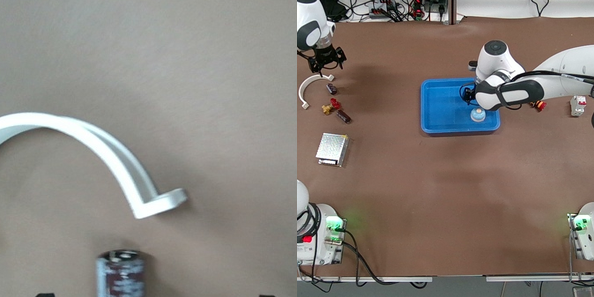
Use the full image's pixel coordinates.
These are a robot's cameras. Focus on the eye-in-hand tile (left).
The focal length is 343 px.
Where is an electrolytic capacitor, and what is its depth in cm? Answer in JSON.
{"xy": [123, 292], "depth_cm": 21.0}
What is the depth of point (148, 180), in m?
0.221
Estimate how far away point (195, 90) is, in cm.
21.1
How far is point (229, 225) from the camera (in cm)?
21.6
